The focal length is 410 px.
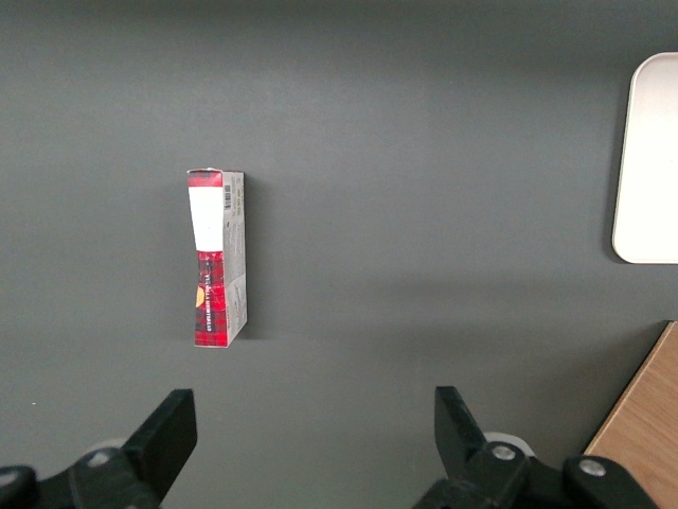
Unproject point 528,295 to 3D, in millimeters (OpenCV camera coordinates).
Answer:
(255, 48, 560)

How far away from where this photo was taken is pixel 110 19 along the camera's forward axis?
0.494 meters

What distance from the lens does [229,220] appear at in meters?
0.475

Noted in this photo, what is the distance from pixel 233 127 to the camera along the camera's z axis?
519 mm

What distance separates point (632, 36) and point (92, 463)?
66.1 centimetres

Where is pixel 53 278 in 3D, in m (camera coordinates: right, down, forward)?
(-0.390, 0.025, 0.552)

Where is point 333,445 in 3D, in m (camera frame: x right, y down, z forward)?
(-0.013, 0.273, 0.602)

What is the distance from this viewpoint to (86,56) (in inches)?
19.73

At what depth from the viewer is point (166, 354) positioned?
57.4cm

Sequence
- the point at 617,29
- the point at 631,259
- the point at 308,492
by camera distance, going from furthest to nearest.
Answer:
the point at 308,492, the point at 631,259, the point at 617,29

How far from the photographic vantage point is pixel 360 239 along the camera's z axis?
0.547m

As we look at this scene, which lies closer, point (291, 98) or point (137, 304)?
point (291, 98)

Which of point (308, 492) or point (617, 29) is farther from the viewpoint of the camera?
point (308, 492)

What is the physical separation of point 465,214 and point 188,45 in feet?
1.339

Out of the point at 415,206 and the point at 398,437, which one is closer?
the point at 415,206

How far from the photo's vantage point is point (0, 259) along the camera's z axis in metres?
0.466

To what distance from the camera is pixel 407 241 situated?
548 mm

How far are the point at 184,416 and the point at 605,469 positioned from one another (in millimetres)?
117

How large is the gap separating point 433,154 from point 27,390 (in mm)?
654

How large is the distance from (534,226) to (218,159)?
422 millimetres

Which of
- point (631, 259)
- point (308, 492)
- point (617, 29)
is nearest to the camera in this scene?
point (617, 29)

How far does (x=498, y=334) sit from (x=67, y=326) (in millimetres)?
598

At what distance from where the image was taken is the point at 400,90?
511mm
